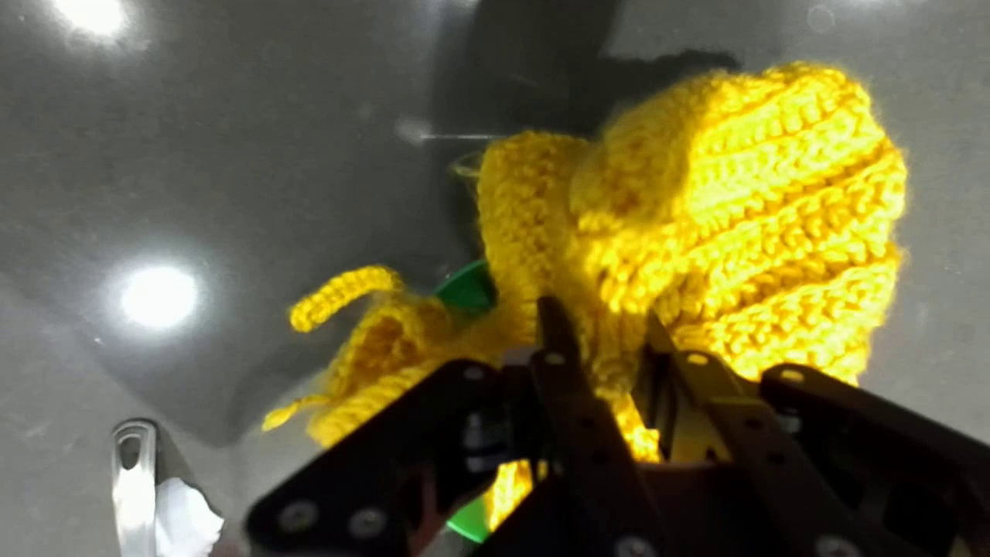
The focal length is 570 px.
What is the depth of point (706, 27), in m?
0.227
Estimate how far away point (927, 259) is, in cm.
24.8
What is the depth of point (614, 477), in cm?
8.3
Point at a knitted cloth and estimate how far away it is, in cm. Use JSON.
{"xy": [706, 221], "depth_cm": 16.5}
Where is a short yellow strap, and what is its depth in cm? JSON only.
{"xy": [369, 279], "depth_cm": 24.1}
